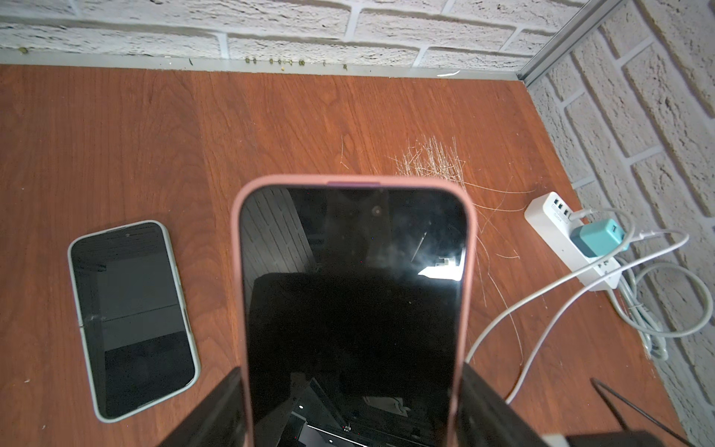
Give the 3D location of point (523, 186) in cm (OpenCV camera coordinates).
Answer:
(28.8, -6.7, 42.3)

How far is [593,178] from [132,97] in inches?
29.18

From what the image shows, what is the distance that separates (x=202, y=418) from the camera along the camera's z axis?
0.067 metres

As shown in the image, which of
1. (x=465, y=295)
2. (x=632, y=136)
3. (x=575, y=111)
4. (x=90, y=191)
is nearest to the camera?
(x=465, y=295)

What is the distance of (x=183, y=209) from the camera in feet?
0.863

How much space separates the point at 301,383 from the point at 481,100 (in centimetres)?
52.4

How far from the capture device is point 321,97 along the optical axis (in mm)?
355

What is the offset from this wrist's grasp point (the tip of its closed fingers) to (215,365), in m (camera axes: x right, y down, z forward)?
(-0.127, 0.069, 0.137)

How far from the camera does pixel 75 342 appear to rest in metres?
0.210

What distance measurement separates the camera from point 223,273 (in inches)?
10.09

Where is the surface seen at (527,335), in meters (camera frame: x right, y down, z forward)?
(0.239, 0.136, 0.342)

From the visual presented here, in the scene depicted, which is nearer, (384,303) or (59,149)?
(384,303)

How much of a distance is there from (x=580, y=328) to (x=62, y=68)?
0.725 meters

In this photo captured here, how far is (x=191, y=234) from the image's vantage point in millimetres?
258

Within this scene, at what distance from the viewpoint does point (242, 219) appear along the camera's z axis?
0.075m

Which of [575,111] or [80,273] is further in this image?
[575,111]

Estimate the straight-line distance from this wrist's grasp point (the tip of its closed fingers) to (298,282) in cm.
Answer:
4.3

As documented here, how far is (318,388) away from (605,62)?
660 millimetres

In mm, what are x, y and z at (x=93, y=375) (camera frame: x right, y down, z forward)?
(-212, 112, 204)

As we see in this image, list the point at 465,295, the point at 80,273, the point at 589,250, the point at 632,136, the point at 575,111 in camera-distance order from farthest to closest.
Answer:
the point at 575,111 → the point at 632,136 → the point at 589,250 → the point at 80,273 → the point at 465,295

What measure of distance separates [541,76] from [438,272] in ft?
2.174

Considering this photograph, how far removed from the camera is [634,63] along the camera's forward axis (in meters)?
0.407

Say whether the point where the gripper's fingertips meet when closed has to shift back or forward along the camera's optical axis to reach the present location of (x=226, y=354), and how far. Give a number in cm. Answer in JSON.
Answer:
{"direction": "forward", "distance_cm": 14.2}

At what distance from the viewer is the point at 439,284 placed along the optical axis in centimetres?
7.5

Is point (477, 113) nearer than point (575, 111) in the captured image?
Yes

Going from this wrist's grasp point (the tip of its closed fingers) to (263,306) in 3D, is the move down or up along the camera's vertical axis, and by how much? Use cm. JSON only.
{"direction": "up", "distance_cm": 2.8}
